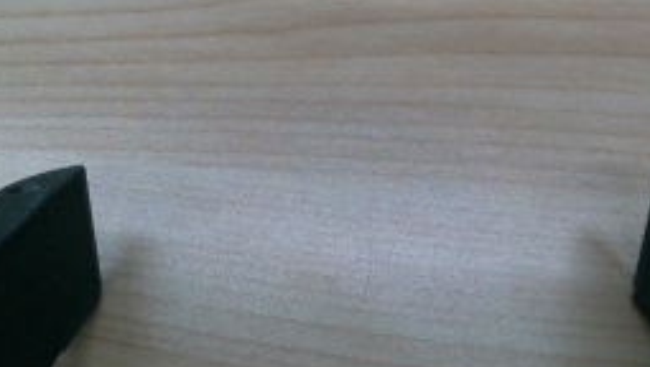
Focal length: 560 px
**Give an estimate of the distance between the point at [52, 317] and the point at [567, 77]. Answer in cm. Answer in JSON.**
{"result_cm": 10.5}

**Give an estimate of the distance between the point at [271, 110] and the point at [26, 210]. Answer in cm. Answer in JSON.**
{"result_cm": 5.4}

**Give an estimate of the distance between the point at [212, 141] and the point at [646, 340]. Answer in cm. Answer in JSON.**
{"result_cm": 8.5}

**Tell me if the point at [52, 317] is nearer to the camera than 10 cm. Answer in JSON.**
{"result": true}

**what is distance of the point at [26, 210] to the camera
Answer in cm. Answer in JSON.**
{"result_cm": 6.9}

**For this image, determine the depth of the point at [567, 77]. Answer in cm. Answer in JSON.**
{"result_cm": 11.6}

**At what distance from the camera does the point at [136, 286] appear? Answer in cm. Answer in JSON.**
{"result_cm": 9.8}

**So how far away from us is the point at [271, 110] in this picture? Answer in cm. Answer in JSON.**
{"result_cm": 11.2}

